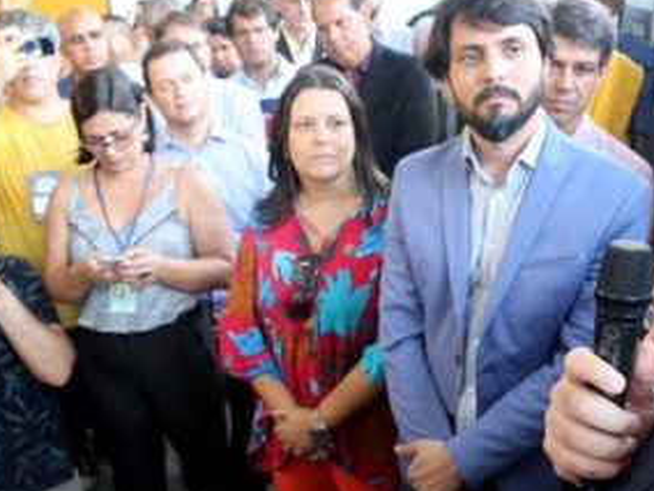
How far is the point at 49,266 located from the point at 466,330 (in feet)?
4.64

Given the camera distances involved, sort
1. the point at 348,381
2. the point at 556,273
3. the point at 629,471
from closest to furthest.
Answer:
the point at 629,471 < the point at 556,273 < the point at 348,381

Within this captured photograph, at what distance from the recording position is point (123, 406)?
2.65 m

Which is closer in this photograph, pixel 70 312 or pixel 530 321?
pixel 530 321

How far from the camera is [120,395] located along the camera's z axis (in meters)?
2.65

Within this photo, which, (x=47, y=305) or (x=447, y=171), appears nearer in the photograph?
(x=447, y=171)

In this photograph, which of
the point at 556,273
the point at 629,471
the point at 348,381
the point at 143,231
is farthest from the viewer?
the point at 143,231

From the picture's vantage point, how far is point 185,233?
2.66 m

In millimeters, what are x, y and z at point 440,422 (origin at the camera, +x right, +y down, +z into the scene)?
(263, 413, 1975)

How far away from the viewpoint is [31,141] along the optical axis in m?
3.25

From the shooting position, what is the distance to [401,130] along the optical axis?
162 inches

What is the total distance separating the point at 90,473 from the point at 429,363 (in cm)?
207

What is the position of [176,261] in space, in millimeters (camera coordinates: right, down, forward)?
(-449, 54, 2573)

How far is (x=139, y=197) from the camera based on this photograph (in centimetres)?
266

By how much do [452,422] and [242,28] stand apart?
312 cm

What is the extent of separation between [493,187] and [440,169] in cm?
13

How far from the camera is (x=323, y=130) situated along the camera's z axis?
2238 millimetres

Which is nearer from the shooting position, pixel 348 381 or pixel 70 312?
pixel 348 381

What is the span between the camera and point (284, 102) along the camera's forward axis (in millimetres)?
2345

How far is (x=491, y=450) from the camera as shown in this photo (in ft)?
5.97

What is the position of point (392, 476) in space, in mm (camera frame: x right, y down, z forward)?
(177, 626, 2290)

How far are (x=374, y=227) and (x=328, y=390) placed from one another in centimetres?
44

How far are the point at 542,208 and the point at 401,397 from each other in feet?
1.75
